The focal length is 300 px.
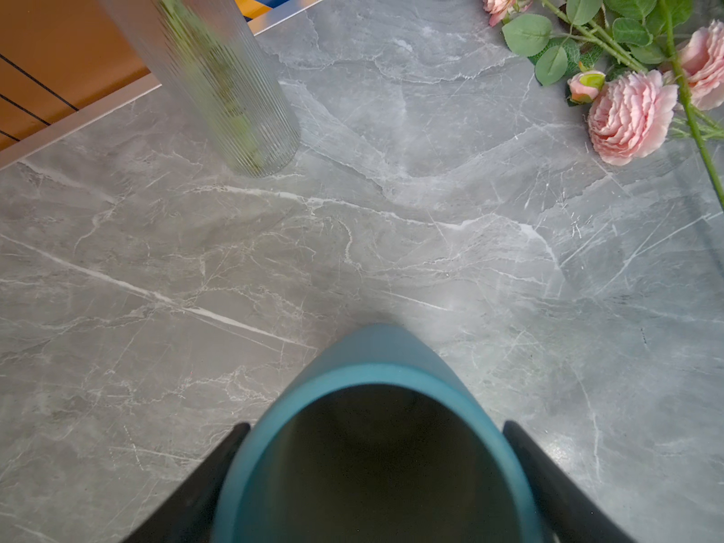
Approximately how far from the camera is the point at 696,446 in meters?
0.249

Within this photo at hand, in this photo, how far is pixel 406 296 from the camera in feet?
0.948

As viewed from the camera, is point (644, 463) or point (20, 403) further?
point (20, 403)

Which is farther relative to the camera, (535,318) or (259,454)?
(535,318)

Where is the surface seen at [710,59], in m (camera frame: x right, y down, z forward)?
(0.314, -0.178, 0.254)

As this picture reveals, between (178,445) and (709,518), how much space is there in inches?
17.97

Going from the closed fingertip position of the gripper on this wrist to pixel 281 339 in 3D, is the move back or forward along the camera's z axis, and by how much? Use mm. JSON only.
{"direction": "forward", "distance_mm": 198}

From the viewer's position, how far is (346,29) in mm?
341

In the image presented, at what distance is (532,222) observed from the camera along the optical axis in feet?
0.949

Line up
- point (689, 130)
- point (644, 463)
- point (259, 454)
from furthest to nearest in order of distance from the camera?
point (689, 130), point (644, 463), point (259, 454)

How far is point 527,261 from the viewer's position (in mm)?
284

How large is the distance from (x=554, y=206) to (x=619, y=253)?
7.2 centimetres

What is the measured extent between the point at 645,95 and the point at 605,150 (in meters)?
0.049

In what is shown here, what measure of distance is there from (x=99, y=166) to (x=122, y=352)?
0.187 metres

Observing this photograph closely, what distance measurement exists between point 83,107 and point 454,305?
47.4 centimetres

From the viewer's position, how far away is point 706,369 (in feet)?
0.844

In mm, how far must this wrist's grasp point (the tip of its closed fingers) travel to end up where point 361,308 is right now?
197

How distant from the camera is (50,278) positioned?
1.053ft

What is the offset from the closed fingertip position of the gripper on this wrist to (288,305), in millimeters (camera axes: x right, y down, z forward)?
(-74, -19, 202)

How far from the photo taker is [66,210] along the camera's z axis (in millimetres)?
332

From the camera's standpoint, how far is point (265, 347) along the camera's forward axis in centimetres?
29.3

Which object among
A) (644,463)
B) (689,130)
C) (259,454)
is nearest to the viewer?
(259,454)

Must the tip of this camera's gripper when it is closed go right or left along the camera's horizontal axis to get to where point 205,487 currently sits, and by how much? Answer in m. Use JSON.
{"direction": "left", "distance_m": 0.038}

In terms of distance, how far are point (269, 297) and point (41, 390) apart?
0.226 m

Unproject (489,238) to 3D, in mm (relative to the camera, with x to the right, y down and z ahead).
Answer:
(125, -31, 290)

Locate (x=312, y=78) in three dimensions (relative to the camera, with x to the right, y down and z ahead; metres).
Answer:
(-0.053, -0.199, 0.334)
